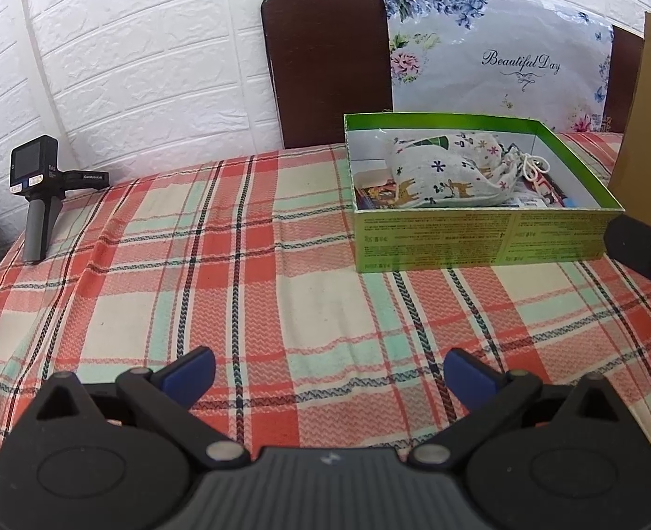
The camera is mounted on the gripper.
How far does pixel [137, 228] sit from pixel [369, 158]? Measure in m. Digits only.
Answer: 0.302
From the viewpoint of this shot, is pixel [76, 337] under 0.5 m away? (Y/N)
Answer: Y
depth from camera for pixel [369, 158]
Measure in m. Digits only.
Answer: 0.427
